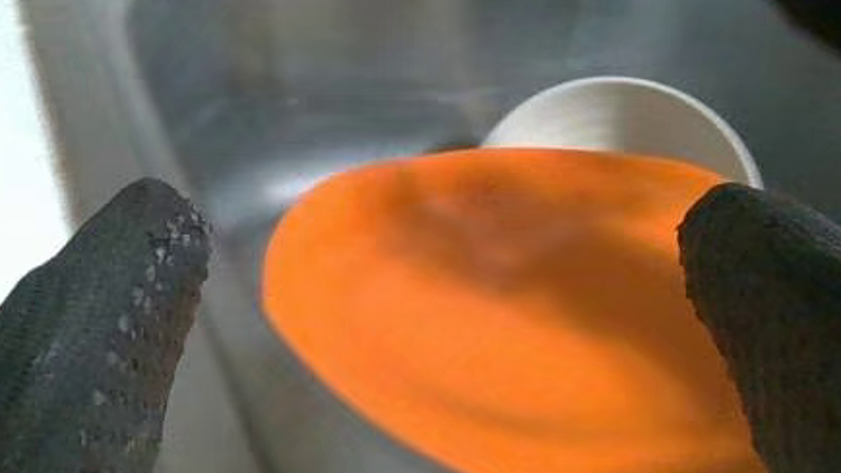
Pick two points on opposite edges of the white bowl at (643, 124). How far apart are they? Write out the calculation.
Actual size ≈ 11.8 cm
Endpoints: (518, 105), (740, 139)
Size in pixels = √((740 − 518)² + (139 − 105)²) = 225 px
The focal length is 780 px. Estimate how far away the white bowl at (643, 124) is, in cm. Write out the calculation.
Distance = focal length × actual size ÷ size in pixels = 780 × 11.8 ÷ 225 = 40.9 cm
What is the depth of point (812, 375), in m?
0.075
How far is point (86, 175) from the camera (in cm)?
22.6
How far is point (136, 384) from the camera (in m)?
0.075
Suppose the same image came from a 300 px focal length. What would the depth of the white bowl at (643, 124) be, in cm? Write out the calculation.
Distance = focal length × actual size ÷ size in pixels = 300 × 11.8 ÷ 225 = 15.7 cm
